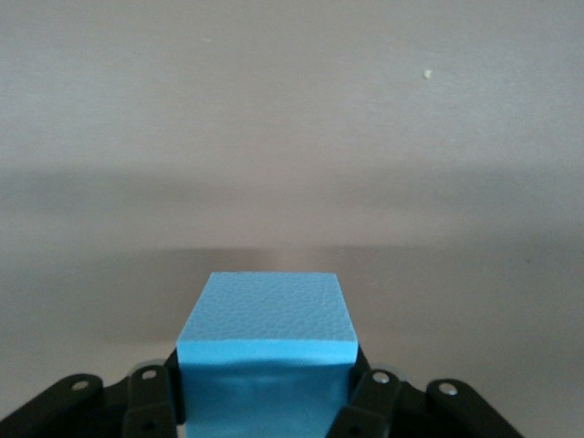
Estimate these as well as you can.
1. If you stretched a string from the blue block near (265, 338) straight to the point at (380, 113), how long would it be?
Roughly 180 mm.
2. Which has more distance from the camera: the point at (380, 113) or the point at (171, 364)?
The point at (380, 113).
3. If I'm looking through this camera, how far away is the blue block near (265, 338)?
Roughly 123 mm.
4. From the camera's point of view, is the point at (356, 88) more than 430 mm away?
No.
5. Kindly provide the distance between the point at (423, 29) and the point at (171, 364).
Roughly 246 mm.
